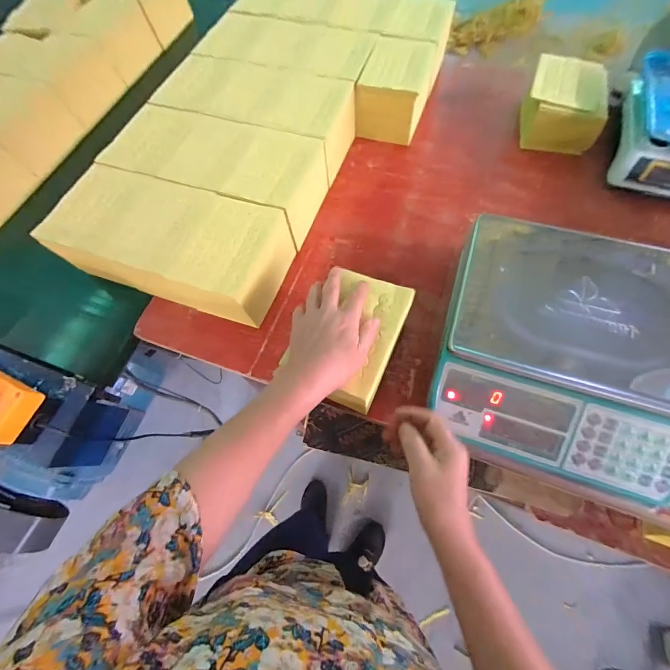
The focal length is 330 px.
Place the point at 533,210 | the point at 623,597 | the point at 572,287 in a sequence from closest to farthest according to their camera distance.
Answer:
the point at 572,287 → the point at 533,210 → the point at 623,597

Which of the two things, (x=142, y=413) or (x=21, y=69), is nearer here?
(x=21, y=69)

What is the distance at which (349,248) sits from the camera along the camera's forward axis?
59.7cm

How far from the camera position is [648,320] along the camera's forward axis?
40.1cm

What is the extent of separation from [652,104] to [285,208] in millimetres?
624

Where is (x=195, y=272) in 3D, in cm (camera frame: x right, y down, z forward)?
(-20.0, -8.9, 47.5)

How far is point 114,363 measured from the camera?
1.839 feet

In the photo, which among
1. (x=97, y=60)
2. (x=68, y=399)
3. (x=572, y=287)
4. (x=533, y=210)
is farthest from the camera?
(x=97, y=60)

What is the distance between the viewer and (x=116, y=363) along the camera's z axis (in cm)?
56.4

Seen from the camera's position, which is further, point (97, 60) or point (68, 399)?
point (97, 60)

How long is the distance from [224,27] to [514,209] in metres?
0.727

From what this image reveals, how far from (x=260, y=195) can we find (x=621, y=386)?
0.546m

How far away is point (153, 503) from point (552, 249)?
54.8 centimetres

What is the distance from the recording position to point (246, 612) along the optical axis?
23.7 centimetres

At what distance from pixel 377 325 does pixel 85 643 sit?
349 millimetres

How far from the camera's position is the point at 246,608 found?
9.58 inches

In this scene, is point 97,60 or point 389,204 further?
point 97,60

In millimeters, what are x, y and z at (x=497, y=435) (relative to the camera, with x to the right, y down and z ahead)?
(204, 127, 420)

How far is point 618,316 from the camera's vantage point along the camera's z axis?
409mm

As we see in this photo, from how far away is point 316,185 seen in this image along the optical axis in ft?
1.960

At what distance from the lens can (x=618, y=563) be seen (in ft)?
3.504

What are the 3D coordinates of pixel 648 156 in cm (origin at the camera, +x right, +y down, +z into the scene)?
(51.9, -29.6, 55.3)

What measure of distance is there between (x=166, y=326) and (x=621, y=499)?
26.87 inches
